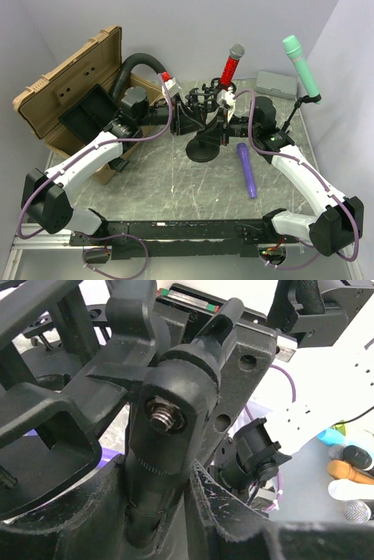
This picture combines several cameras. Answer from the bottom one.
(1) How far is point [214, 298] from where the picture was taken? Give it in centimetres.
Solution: Somewhere near 15.7 cm.
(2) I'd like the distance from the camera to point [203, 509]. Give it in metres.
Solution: Estimated at 0.083 m.
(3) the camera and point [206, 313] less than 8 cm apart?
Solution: No
